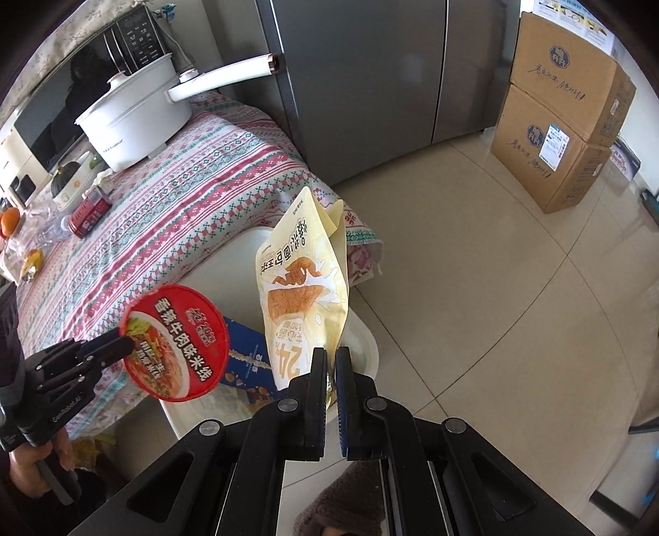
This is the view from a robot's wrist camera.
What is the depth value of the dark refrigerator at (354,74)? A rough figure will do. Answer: Somewhere near 36 cm.
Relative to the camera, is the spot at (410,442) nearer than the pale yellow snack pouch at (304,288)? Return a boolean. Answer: True
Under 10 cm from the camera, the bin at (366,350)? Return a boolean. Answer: False
